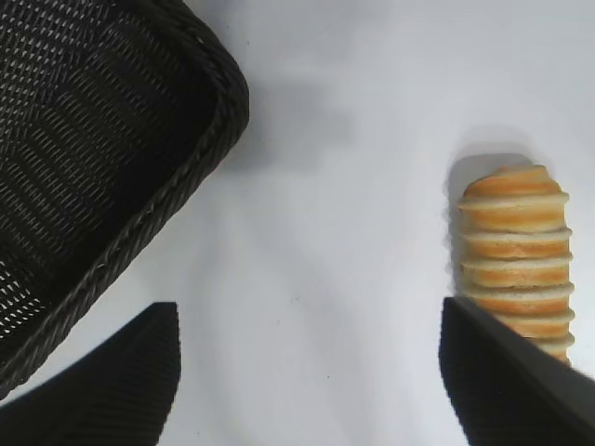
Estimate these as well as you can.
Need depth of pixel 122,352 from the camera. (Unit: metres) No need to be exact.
0.09 metres, roughly.
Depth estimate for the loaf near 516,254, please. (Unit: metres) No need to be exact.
Its depth is about 0.28 metres.
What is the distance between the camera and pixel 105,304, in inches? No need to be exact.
Close to 15 inches.
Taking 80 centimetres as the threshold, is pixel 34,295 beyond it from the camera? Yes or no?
No
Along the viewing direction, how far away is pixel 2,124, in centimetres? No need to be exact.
About 34 centimetres.
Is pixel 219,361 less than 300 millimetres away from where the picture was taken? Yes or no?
No
